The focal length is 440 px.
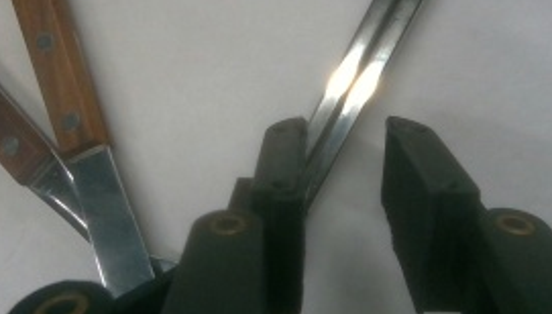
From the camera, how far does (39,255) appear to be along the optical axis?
0.141 meters

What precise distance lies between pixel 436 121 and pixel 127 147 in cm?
9.2

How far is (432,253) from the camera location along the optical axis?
69 mm

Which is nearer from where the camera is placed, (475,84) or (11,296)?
(475,84)

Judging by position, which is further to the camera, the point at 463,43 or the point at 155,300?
the point at 463,43

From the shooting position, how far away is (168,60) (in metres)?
0.140

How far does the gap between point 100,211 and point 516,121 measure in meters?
0.117

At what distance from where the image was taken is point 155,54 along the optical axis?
0.141 m

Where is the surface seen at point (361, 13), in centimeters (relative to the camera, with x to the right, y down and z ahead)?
(2.5, -4.3, 12.7)

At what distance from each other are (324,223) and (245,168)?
0.091ft

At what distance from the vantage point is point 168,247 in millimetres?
132

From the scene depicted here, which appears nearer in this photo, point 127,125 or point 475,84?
point 475,84

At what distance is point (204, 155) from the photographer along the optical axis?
0.437ft

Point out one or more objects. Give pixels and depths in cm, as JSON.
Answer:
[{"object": "ridged steel chopstick", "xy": [383, 31], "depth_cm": 12.4}]

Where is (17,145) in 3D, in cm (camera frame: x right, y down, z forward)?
(-7.6, -0.4, 13.6)

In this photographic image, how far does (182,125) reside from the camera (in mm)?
136

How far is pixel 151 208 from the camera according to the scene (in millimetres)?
135

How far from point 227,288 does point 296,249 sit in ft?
0.058
